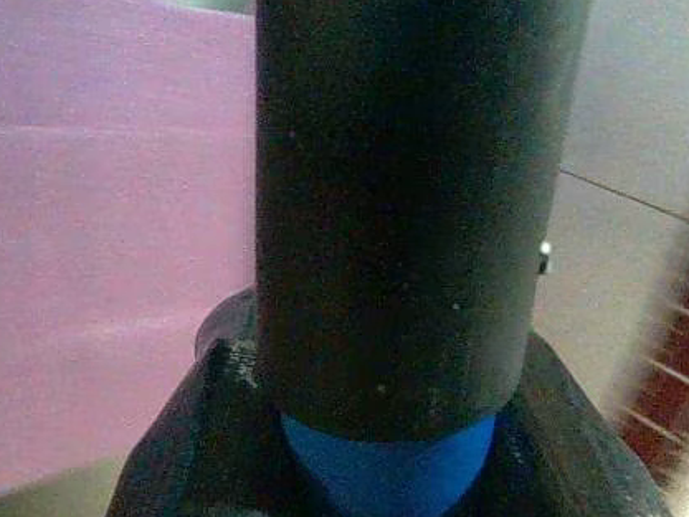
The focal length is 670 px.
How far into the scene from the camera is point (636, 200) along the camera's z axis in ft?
1.636

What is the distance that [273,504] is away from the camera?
5.9 cm

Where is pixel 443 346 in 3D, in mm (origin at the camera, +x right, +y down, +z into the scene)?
(8, 7, 56)

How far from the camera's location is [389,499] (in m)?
0.061

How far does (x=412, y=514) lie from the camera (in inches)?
2.43

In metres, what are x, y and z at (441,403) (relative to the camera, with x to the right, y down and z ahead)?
(0.008, 0.013, 0.058)

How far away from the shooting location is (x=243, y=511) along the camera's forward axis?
0.185ft

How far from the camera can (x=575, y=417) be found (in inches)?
2.60

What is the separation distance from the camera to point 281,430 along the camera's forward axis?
6.4 cm

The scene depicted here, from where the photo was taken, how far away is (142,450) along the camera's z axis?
0.064 meters

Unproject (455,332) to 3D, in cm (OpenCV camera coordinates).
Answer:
(0.9, 0.6, 5.6)

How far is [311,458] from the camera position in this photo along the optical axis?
0.061 metres
